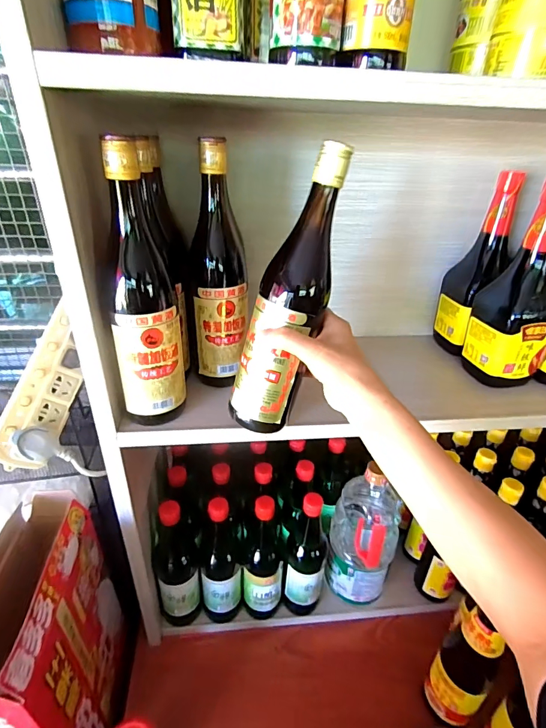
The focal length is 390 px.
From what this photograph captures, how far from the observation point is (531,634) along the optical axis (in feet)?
0.938

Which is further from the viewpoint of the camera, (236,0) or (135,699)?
(135,699)

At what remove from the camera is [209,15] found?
0.338 meters

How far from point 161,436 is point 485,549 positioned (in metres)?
0.335

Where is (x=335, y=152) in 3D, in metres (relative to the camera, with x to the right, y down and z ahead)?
(0.055, -0.187, 0.342)

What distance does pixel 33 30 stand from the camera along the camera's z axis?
27.2cm

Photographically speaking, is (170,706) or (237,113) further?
(170,706)

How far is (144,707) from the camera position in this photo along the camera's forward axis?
24.19 inches

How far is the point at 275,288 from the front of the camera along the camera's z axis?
37.9 cm

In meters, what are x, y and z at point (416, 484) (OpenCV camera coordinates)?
(0.124, 0.104, 0.340)

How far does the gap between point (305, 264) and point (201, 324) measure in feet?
0.522

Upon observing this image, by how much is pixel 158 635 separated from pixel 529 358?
2.349 feet

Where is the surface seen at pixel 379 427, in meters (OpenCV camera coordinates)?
(0.095, 0.057, 0.351)

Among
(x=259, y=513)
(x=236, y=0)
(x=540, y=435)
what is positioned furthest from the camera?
(x=540, y=435)

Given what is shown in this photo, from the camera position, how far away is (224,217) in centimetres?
43.8

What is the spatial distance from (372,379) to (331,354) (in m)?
0.043

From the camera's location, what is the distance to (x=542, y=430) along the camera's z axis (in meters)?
0.770

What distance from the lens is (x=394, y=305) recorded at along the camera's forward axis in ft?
2.135

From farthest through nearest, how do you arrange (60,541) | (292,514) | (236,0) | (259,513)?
(292,514)
(259,513)
(60,541)
(236,0)

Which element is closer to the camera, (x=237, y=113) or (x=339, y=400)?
(x=339, y=400)

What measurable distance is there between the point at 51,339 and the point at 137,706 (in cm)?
57.8

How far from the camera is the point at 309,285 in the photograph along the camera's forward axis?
37.6 centimetres

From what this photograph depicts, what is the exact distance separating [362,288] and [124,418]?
405 mm
